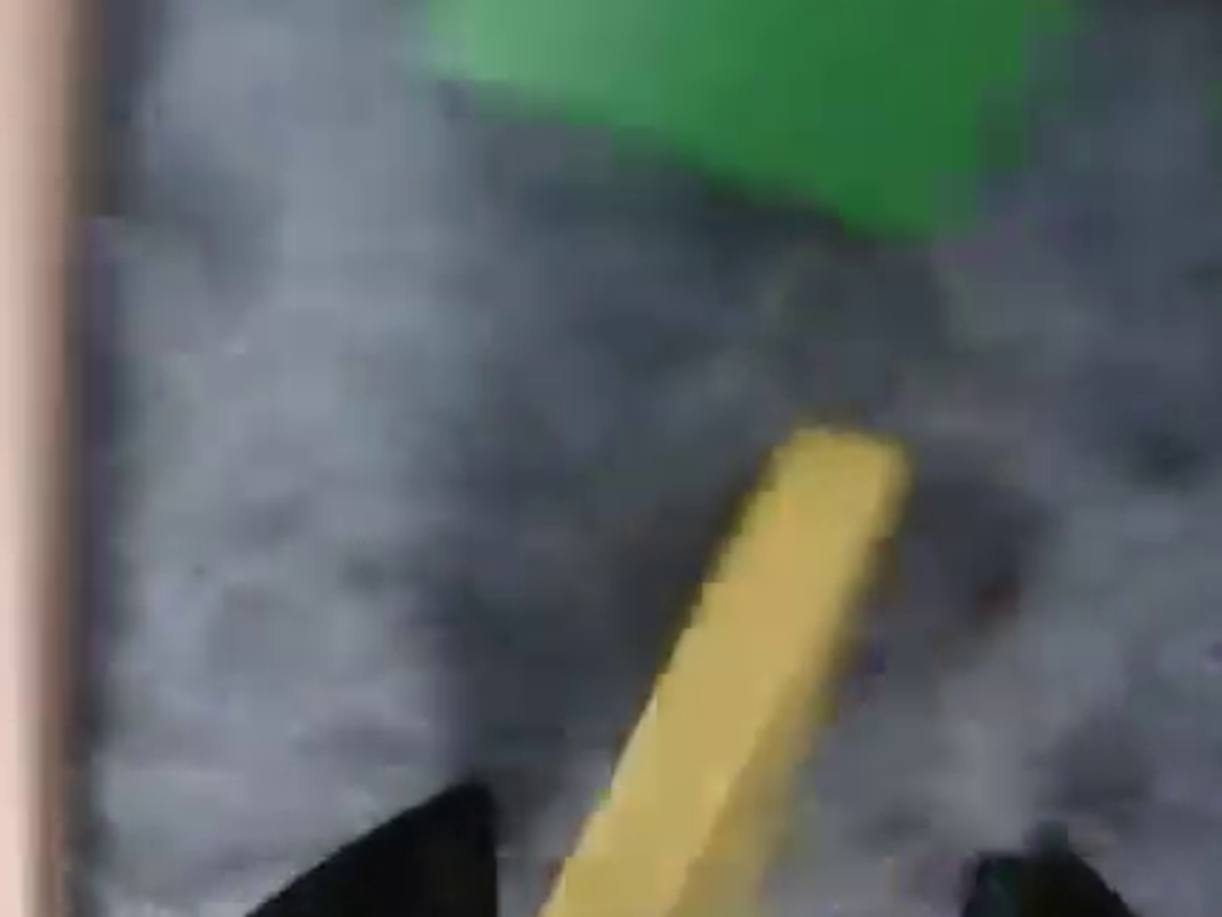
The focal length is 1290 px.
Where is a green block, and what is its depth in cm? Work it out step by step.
Pixel: (840, 78)
Edges: (492, 87), (1023, 87)
Size in the image = 1023 - 492 = 531 px
Real size ≈ 3.2 cm
Distance from the camera = focal length × real size / size in the image = 1290 × 3.2 / 531 = 7.8 cm
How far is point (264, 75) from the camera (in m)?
0.090
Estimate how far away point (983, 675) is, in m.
0.111
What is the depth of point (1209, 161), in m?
0.089
